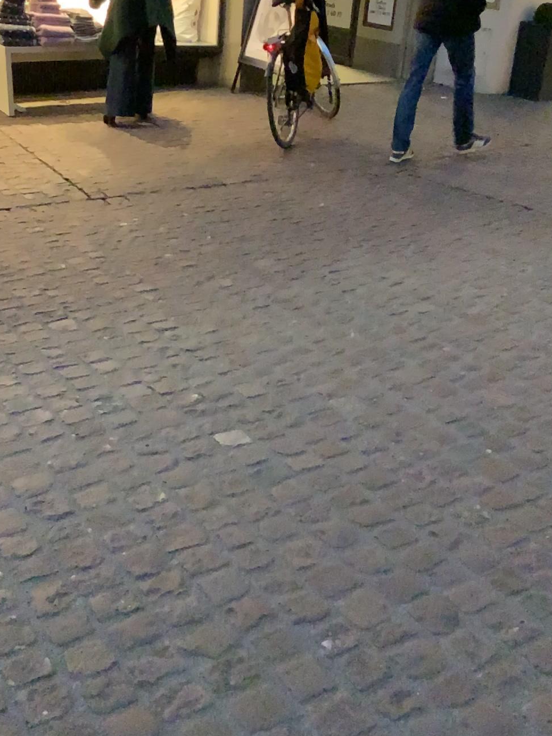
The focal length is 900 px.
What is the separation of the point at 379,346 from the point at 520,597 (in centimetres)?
139

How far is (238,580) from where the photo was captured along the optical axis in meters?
1.99

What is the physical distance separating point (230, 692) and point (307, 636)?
21cm

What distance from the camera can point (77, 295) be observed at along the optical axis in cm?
362

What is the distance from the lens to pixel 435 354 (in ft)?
10.4

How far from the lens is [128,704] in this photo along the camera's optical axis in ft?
5.43

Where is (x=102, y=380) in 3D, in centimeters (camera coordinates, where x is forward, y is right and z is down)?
(289, -55, 4)

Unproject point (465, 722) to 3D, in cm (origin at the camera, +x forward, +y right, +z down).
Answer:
(164, 33, 62)

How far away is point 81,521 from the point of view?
218cm

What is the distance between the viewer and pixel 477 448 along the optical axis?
2.57 metres

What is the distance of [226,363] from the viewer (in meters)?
3.05

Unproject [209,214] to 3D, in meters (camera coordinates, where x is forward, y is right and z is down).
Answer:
(4.74, -0.35, -0.81)

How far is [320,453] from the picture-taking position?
99.1 inches

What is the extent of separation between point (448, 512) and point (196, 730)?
91 centimetres

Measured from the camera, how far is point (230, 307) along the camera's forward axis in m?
3.53

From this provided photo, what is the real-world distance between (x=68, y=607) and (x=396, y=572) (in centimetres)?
71
